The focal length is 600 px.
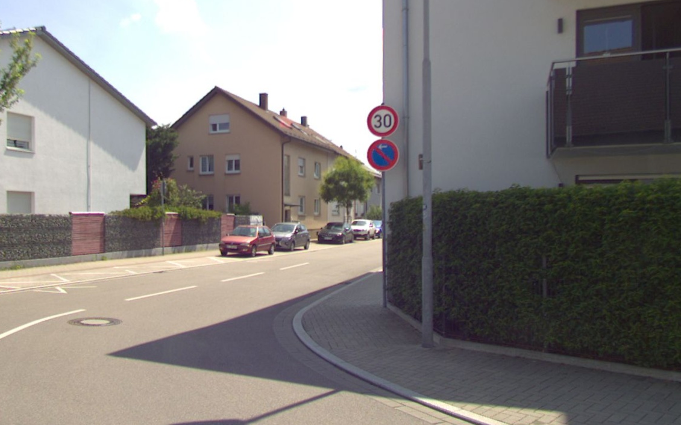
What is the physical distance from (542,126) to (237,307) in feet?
21.1

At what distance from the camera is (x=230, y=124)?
40.9 m

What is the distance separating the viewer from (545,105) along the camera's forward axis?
11.2 metres

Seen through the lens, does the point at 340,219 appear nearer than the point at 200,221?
No

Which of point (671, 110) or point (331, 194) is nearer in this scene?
point (671, 110)

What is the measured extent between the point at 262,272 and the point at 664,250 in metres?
14.4

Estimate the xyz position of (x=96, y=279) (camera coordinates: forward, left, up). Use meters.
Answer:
(16.27, 6.91, -1.84)

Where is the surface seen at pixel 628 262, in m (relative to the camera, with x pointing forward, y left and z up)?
(6.90, -2.97, -0.51)

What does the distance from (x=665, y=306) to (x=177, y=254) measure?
2293 centimetres

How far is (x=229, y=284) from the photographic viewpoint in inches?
625

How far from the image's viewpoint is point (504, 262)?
7.74 metres

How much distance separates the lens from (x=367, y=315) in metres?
11.1

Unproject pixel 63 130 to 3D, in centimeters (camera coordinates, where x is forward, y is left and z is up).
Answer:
(2337, 1139, 330)

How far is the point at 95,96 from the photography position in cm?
2542

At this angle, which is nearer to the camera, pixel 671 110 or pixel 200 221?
pixel 671 110

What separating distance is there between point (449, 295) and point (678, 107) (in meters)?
4.14

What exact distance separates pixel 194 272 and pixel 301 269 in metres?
3.86

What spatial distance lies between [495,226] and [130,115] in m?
24.0

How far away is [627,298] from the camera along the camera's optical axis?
6828 millimetres

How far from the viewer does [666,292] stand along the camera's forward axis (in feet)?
22.0

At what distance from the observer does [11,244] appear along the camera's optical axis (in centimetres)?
1740

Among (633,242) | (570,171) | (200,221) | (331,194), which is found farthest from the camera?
(331,194)

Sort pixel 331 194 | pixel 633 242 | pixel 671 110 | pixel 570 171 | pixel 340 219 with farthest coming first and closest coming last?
pixel 340 219, pixel 331 194, pixel 570 171, pixel 671 110, pixel 633 242
